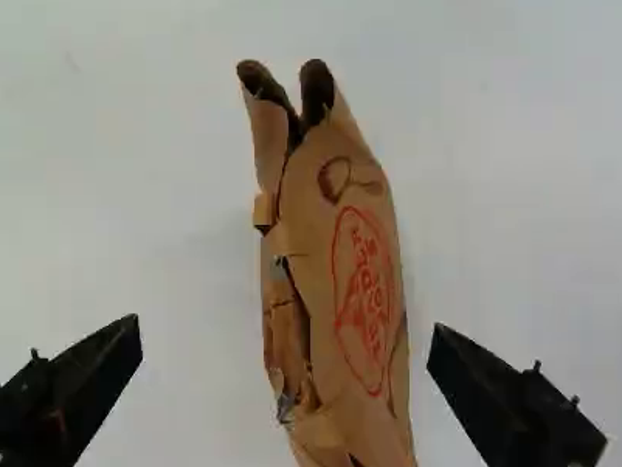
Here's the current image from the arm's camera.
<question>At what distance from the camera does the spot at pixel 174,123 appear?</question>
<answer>0.594 m</answer>
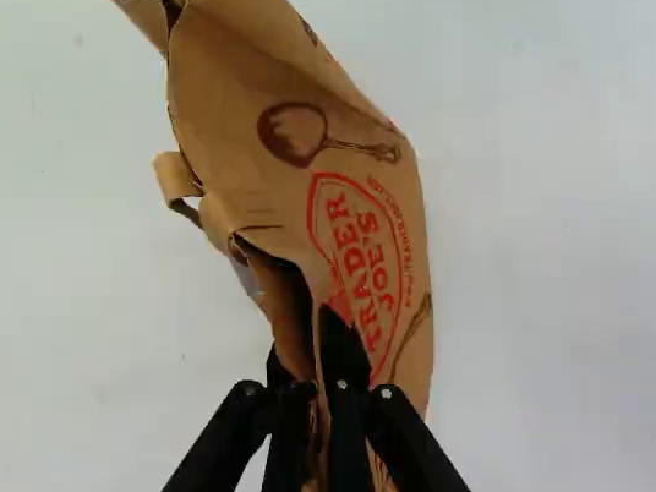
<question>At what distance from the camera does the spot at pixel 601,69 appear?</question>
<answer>0.441 m</answer>
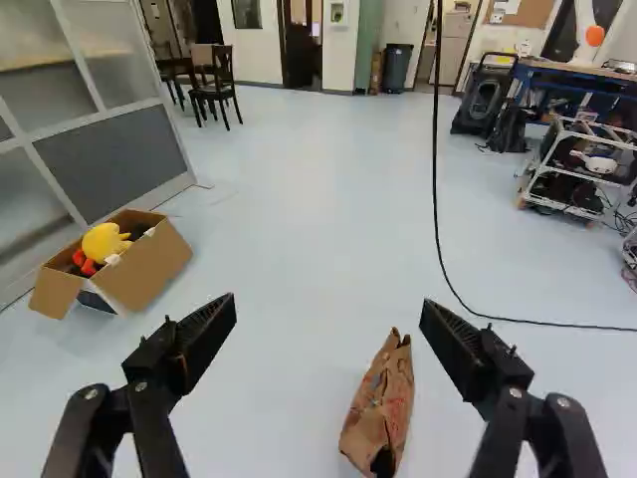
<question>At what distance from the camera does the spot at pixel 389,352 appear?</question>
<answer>0.709 m</answer>
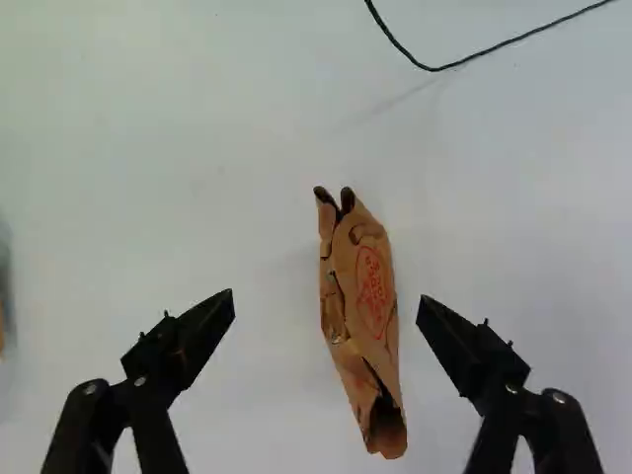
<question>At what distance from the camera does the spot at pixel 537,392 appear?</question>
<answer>0.569 m</answer>
